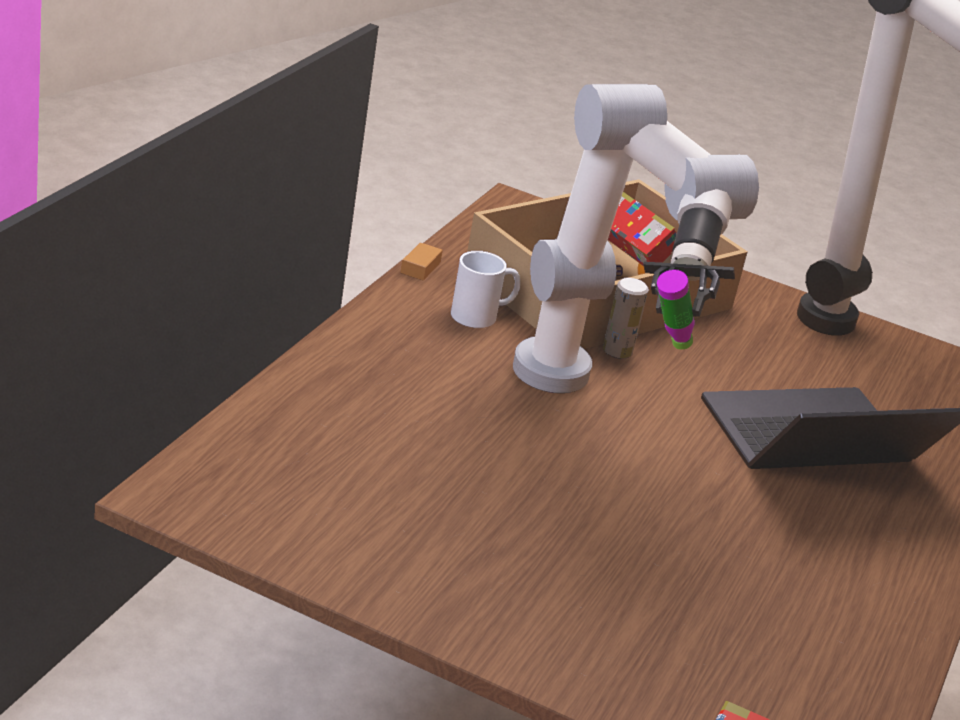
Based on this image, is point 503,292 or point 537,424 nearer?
point 537,424

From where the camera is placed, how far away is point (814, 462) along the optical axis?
267.1cm

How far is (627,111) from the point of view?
2.46m

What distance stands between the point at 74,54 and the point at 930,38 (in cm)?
359.3

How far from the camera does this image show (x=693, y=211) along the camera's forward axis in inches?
96.48

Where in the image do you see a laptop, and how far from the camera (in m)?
(823, 431), 2.549 m

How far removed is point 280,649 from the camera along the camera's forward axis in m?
3.21

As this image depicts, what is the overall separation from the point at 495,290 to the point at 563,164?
249.2cm

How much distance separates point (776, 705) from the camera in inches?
86.14

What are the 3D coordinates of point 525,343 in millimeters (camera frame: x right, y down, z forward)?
(76, -27, 2795)

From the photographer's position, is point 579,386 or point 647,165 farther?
point 579,386

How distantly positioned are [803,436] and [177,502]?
0.94 m

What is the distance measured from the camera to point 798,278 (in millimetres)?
4877

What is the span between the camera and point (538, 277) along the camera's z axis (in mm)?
2689

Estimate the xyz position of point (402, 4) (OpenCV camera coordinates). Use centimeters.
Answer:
(-28.4, -130.3, 614.9)

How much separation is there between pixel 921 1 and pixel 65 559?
1750 mm

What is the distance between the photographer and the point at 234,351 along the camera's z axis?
3292 mm

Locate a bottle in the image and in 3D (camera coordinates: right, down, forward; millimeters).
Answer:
[676, 307], at (273, -73, 2333)

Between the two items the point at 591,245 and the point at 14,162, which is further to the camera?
the point at 14,162
